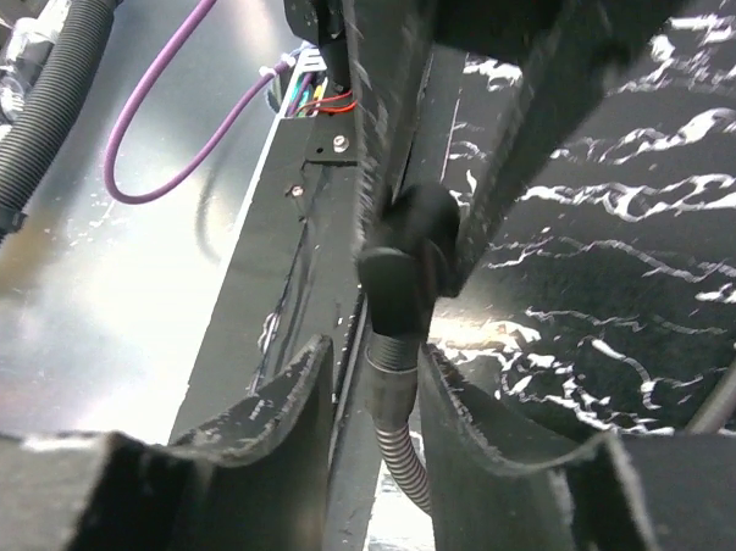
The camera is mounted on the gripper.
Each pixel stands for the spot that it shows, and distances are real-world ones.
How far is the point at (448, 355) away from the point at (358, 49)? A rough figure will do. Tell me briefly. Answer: Approximately 24 cm.
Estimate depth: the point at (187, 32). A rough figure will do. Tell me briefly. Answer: About 31 cm.
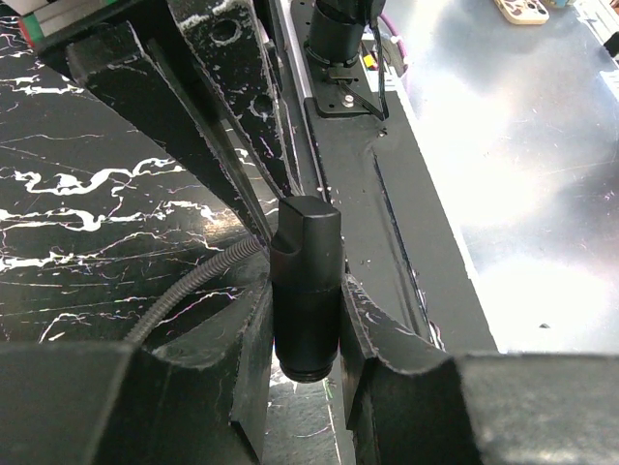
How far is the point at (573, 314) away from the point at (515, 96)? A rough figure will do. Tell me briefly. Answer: Approximately 30 cm.
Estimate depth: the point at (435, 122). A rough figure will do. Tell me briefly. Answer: About 46 cm.
